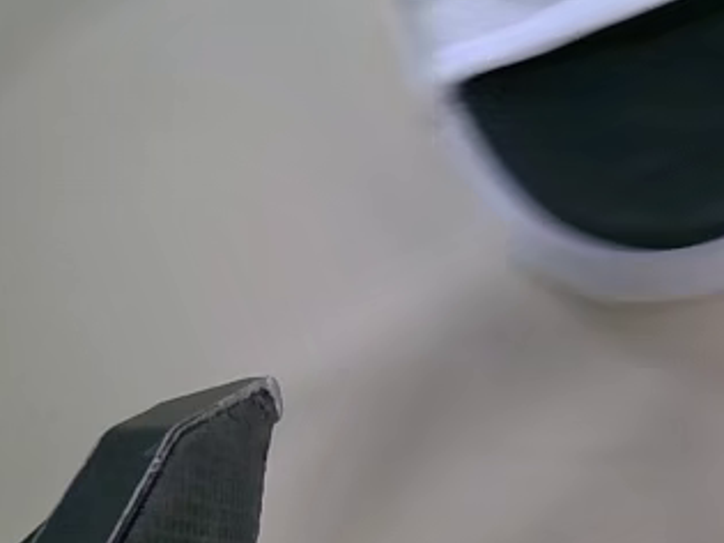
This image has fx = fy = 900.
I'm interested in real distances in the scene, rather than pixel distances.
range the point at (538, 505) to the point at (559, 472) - 6 mm
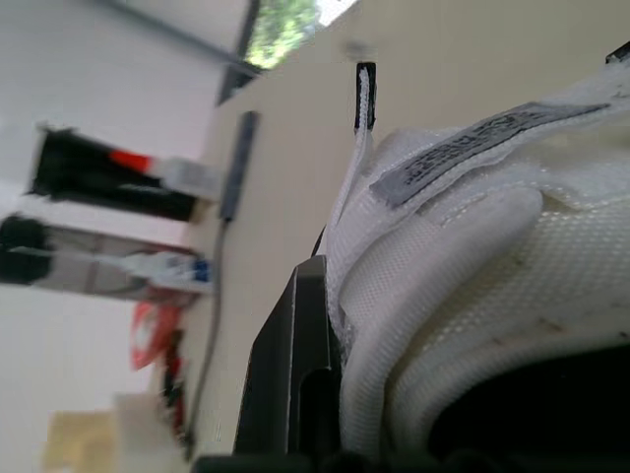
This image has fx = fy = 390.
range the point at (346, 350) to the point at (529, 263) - 30 mm
